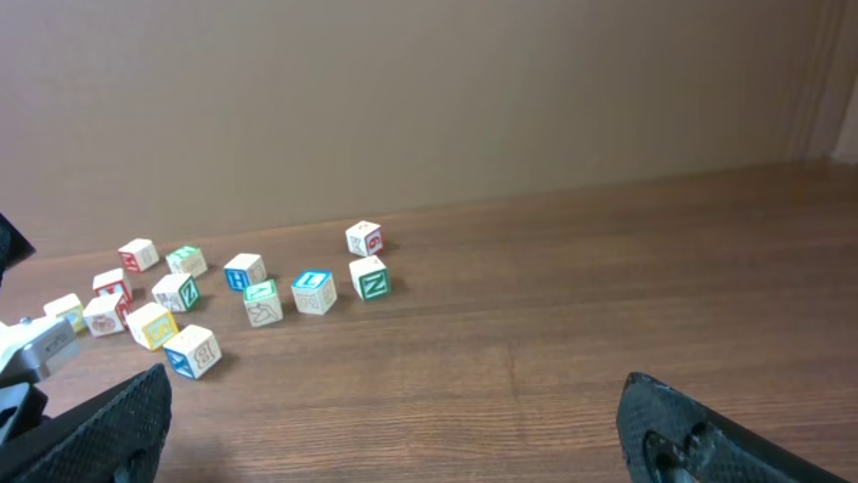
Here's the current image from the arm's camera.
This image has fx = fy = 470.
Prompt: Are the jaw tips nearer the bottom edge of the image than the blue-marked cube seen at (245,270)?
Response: yes

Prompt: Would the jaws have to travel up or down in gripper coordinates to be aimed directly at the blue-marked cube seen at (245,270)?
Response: down

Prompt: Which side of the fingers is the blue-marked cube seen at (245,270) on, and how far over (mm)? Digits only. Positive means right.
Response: -161

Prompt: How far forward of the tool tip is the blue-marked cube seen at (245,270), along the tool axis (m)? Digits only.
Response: 0.354

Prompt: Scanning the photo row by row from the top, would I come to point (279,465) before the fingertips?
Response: no

